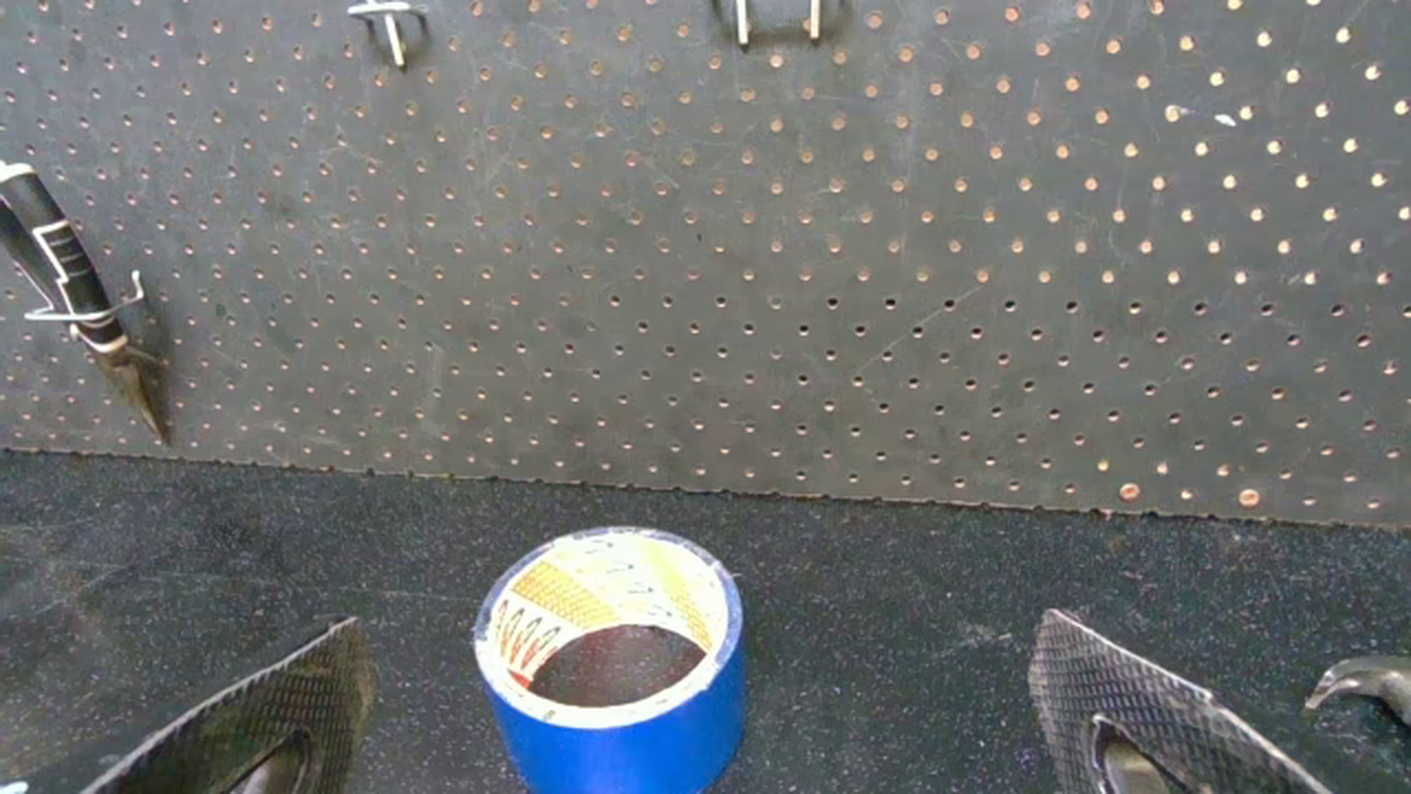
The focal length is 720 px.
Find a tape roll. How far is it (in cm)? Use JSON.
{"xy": [614, 576], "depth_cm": 28.7}
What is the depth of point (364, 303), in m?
0.372
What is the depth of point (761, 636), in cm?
29.8
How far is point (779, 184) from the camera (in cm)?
31.2
